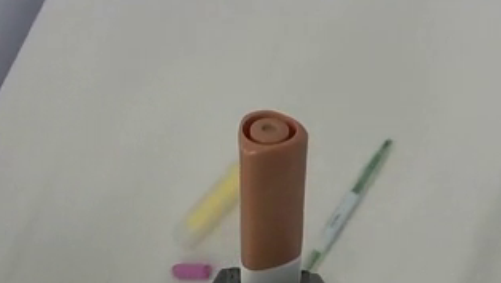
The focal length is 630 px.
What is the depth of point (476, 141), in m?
0.414
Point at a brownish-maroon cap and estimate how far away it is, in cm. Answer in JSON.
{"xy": [270, 139], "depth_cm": 11.5}
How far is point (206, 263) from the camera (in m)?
0.492
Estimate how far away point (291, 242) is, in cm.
12.7
